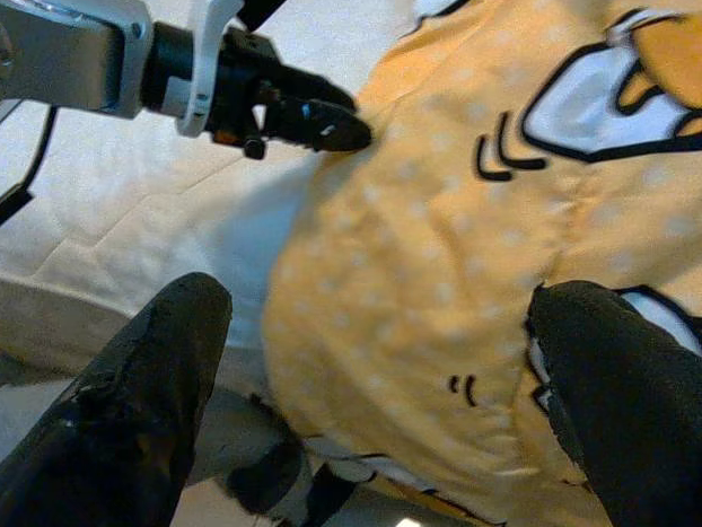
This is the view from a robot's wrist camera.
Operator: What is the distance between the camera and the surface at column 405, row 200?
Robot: 11.0 inches
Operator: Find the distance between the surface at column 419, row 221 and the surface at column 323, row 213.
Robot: 2.9 inches
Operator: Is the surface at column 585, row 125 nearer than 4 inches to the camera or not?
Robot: No
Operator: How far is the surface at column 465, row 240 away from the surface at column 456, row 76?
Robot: 4.2 inches
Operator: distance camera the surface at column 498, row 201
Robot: 9.9 inches
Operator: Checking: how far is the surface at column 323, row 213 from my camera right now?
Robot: 12.4 inches
